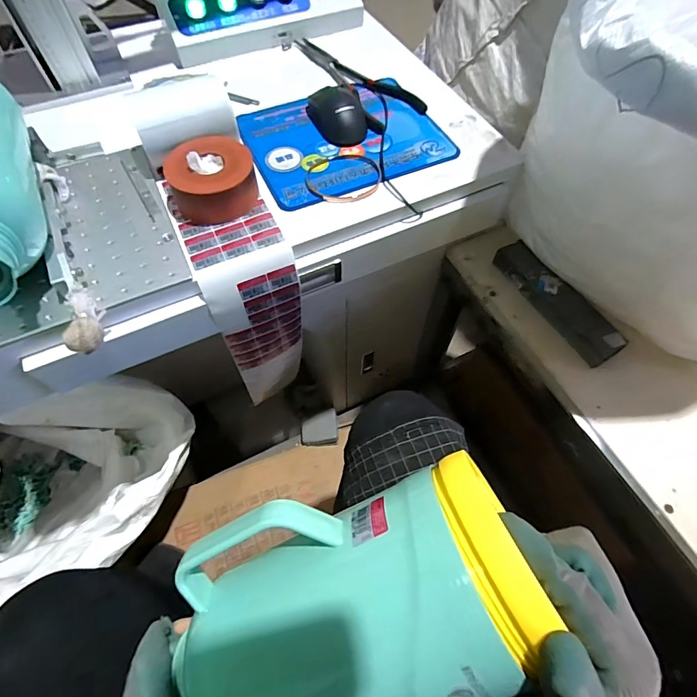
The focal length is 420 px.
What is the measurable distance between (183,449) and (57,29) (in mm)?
625

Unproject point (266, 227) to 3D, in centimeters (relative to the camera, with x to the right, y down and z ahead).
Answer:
(-9.6, -14.1, 48.7)

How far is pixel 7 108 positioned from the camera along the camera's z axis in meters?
0.431

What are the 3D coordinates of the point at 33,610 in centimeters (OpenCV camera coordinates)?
(-27.9, 23.2, 37.0)

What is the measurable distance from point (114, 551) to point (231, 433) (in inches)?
20.33

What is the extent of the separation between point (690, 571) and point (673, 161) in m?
0.421

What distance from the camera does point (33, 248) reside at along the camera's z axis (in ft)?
1.299

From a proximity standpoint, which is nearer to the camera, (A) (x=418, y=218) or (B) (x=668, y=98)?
(B) (x=668, y=98)

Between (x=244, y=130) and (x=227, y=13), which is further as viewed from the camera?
(x=227, y=13)

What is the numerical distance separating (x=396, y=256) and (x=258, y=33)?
446 mm

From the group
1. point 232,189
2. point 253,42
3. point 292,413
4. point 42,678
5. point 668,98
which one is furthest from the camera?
point 292,413

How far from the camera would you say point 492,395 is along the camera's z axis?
84.7 centimetres

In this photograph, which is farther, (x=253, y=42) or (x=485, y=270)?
(x=253, y=42)

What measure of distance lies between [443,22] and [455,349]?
765 mm

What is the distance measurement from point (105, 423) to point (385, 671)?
78.3 centimetres

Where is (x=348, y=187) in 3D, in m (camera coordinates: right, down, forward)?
(0.000, -0.201, 0.519)

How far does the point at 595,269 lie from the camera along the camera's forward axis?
47.9cm

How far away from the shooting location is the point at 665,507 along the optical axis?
455 millimetres

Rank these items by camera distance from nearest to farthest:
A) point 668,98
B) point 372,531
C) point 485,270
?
point 372,531 < point 668,98 < point 485,270

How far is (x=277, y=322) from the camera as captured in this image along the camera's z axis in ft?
1.805

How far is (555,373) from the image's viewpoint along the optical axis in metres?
0.534

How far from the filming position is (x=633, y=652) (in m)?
0.217

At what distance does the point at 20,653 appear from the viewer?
1.142ft
